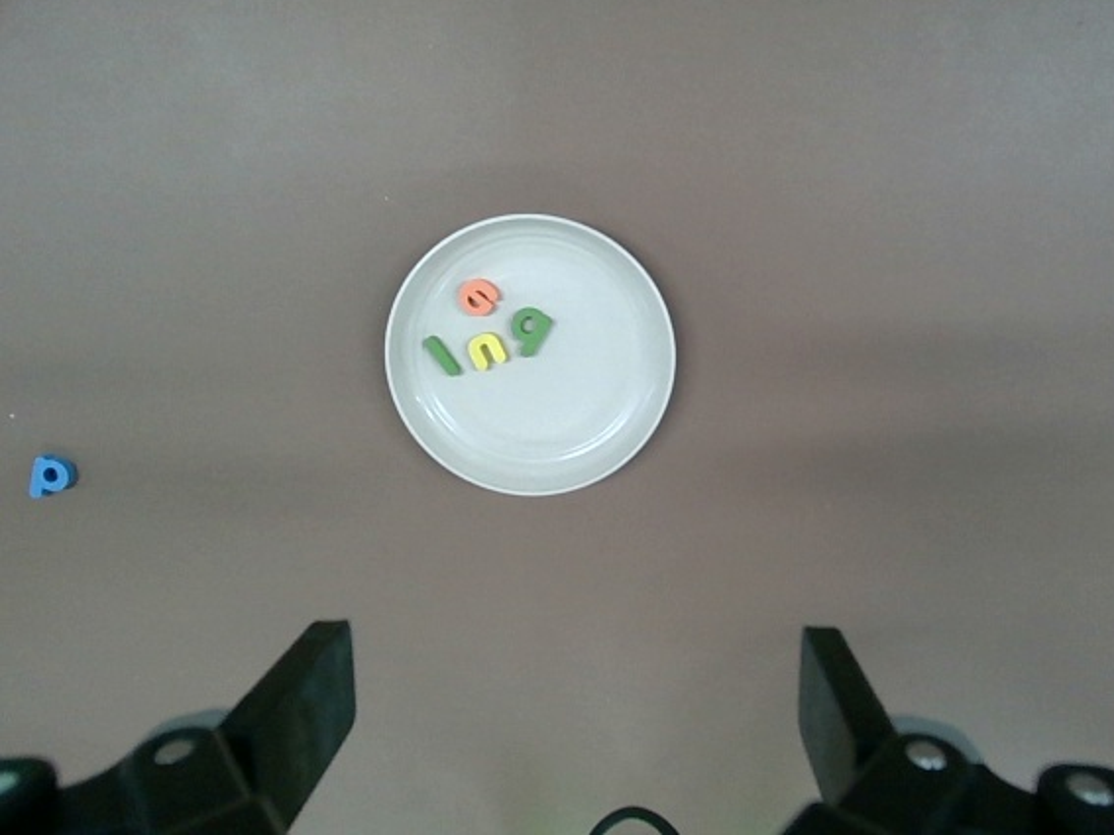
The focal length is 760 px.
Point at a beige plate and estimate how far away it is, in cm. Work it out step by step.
Pixel: (570, 425)
Edge pixels: (384, 355), (676, 355)
Apparent span = 676 - 384 = 292 px
Real span ≈ 20.1 cm
Depth = focal length · real span / apparent span = 760 · 20.1 / 292 = 52.3 cm
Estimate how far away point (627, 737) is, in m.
0.624
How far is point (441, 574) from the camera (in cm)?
58.7
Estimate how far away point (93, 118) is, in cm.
50.4
